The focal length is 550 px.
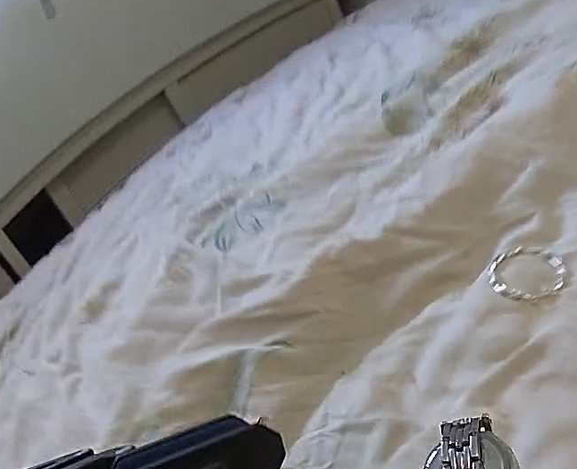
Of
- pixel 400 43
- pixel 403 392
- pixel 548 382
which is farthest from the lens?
pixel 400 43

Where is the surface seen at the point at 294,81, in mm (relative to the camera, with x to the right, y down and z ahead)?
(-4, -268, 950)

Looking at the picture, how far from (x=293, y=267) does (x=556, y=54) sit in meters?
0.380

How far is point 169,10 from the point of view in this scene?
1.606 metres

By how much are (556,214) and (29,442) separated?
1.397 feet

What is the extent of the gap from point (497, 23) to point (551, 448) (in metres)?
0.671

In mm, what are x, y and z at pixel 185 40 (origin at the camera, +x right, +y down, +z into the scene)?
(-357, -616, 1661)

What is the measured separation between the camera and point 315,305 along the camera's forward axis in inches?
12.29

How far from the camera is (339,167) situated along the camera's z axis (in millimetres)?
476

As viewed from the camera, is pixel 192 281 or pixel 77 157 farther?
pixel 77 157

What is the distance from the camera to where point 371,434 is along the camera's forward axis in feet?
0.786

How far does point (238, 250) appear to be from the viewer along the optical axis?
0.428 meters

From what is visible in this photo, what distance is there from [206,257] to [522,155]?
247 millimetres

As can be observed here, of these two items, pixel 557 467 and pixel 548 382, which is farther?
pixel 548 382

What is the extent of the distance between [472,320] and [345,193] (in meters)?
0.194

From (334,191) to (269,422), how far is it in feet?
0.714

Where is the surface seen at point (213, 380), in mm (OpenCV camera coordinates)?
(-44, 79, 304)

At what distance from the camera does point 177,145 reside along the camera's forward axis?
3.286ft

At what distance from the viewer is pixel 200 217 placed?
55.7cm

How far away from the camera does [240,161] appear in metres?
0.691

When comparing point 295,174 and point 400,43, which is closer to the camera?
point 295,174

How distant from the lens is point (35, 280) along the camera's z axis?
0.810 metres

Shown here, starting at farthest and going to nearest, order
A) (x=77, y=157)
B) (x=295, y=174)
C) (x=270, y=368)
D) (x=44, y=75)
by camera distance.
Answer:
(x=77, y=157)
(x=44, y=75)
(x=295, y=174)
(x=270, y=368)
